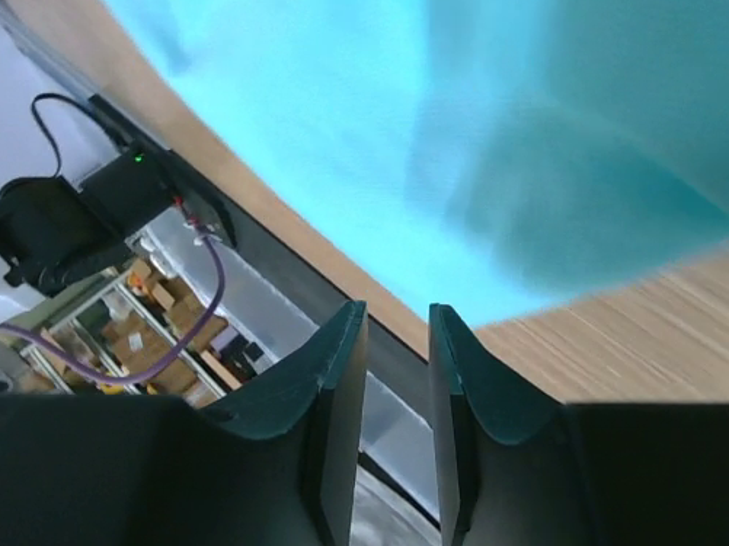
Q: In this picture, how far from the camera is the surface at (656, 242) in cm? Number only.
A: 12.3
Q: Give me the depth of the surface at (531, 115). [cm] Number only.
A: 12.6
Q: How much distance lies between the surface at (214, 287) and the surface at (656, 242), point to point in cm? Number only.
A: 49.4
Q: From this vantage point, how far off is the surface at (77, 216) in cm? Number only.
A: 48.4
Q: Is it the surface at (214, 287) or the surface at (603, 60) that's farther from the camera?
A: surface at (214, 287)
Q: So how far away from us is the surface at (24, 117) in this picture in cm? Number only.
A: 74.1
